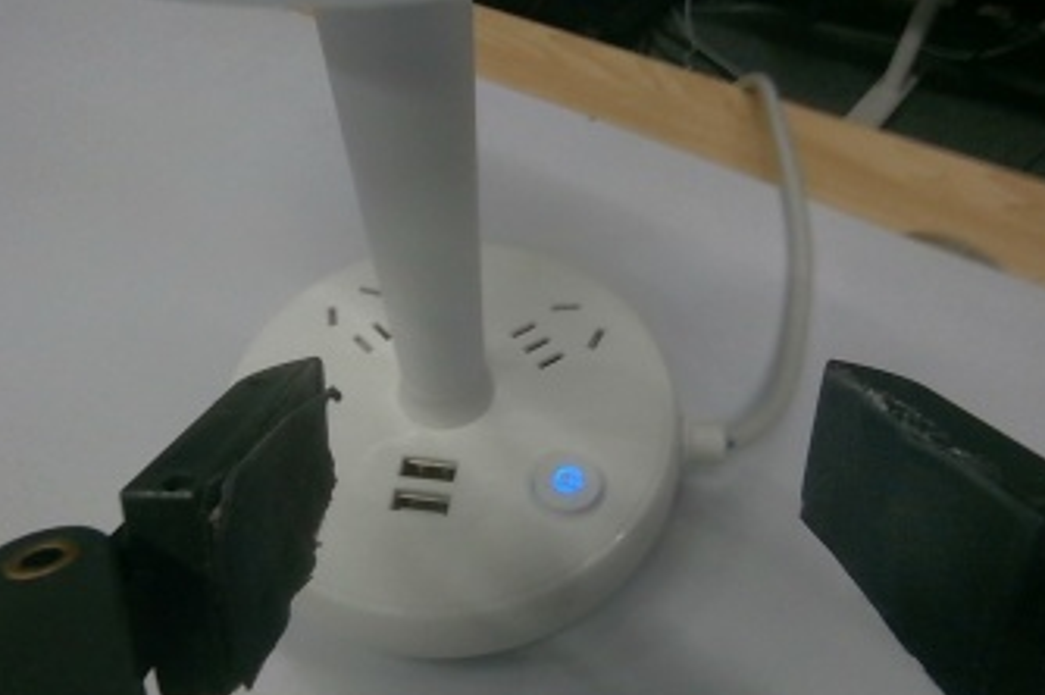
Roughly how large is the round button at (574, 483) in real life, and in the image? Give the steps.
Physical span: about 1.6 cm
Edge pixels: (533, 483), (602, 483)
Span in the image = 602 - 533 = 69 px
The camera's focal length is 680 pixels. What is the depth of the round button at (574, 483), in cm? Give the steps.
Depth = focal length * physical span / span in the image = 680 * 1.6 / 69 = 15.8 cm
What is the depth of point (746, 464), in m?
0.193
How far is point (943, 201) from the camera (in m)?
0.297
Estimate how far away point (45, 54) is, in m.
0.350
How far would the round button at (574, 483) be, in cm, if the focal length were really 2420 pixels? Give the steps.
Depth = focal length * physical span / span in the image = 2420 * 1.6 / 69 = 56.1 cm
